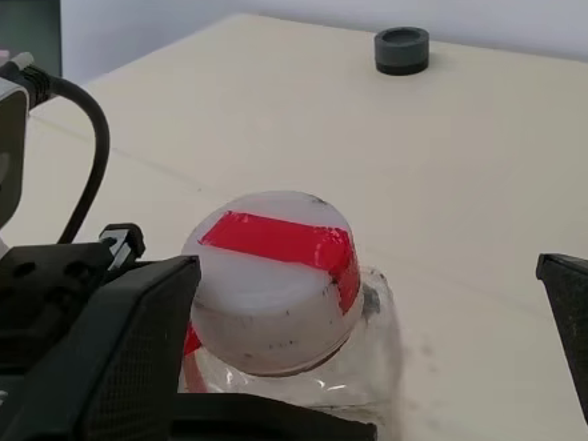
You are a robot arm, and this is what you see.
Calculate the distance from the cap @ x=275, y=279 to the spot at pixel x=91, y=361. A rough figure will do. ~49 millimetres.
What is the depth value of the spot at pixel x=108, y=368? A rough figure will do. ~63 millimetres.
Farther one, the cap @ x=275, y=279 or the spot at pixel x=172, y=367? The cap @ x=275, y=279.
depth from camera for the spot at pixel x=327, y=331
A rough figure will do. ~108 millimetres.
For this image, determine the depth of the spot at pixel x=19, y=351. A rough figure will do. ~121 millimetres.
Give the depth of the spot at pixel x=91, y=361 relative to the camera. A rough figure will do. ~63 millimetres.
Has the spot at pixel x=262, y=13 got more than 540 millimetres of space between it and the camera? Yes.
